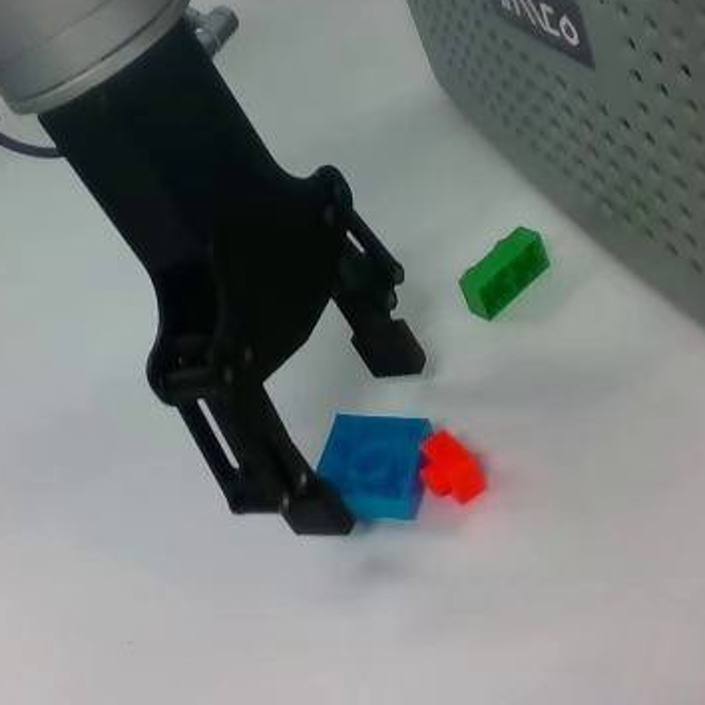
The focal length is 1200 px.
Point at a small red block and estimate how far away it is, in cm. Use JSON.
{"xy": [447, 467], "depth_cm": 35.5}
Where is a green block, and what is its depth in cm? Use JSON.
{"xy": [502, 273], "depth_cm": 40.8}
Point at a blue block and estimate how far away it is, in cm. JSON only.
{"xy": [375, 467], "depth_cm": 36.8}
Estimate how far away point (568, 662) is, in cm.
31.1
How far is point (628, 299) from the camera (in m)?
0.393
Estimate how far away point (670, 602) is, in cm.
31.3
